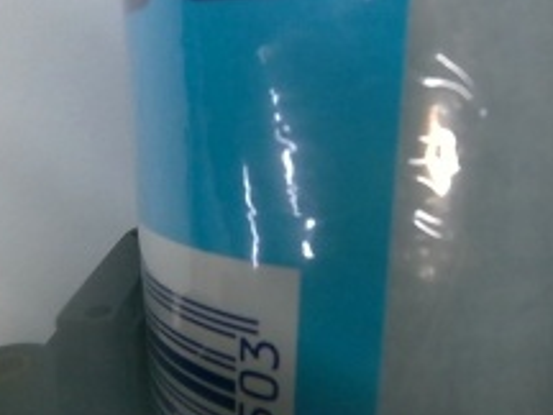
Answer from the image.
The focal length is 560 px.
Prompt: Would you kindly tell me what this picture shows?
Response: It is a slightly blurry close-up of a glossy, rounded package or container with a blue and grey surface and a partly visible barcode.

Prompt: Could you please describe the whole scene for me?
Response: A shiny, curved item with a blue band and a grey area fills most of the view, with bright reflections on its glossy surface. Near the bottom, part of a barcode with dark lines and digits is printed on a white patch. A dark grey piece, possibly part of the gripper, sits at the lower left against a pale, plain background.

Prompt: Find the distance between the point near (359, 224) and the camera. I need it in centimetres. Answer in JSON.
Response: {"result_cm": 5.9}

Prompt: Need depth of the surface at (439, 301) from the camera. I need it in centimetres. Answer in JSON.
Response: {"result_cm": 6.0}

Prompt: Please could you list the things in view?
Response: A glossy blue and grey item with a barcode, a dark grey piece at the lower left, and a pale background.

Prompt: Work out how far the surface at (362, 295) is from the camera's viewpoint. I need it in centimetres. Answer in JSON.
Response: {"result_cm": 6.0}

